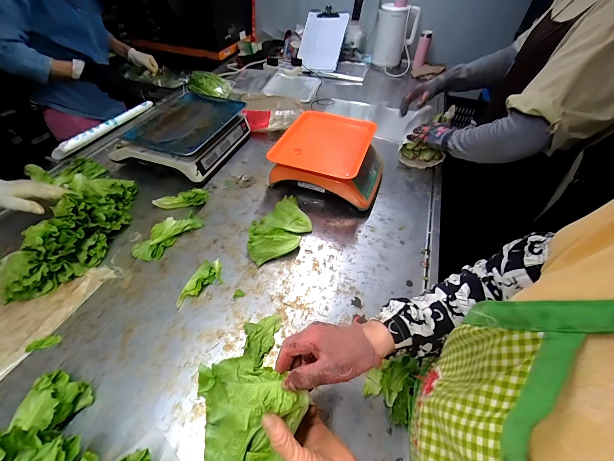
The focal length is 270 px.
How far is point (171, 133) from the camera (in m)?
0.83
